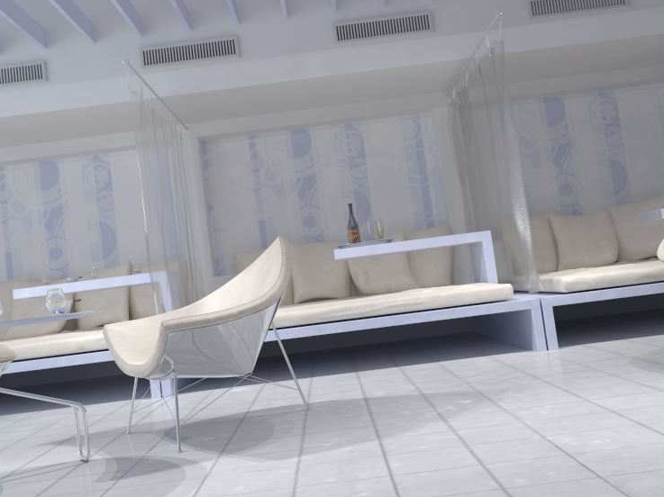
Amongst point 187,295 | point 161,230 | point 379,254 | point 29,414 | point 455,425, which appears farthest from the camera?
point 187,295

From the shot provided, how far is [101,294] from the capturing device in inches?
254

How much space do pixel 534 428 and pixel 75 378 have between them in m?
4.90

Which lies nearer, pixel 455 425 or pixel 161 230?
pixel 455 425

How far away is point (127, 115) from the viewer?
608 cm

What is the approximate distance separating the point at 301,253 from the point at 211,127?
1.32 meters

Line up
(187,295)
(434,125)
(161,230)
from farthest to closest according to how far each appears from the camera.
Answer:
(434,125) → (187,295) → (161,230)

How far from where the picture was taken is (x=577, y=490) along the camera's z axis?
1826mm

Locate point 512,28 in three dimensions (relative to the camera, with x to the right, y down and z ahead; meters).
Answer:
(1.29, -1.58, 5.70)

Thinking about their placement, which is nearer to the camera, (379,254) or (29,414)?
(29,414)

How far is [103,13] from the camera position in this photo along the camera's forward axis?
5688 millimetres

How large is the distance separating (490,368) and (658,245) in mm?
2987

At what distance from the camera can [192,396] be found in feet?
14.6

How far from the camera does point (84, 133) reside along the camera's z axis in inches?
256

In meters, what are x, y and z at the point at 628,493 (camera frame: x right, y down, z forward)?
(0.64, 0.53, 1.76)

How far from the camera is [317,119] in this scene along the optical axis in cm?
667

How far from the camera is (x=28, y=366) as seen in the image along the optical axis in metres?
4.55

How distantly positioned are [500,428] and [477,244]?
122 inches

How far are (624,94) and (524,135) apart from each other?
93cm

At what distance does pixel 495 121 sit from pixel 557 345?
4.90 feet

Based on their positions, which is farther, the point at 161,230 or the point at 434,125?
the point at 434,125

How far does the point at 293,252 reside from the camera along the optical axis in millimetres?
6457

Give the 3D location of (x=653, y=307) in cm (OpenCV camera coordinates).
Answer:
(262, 48, 662)
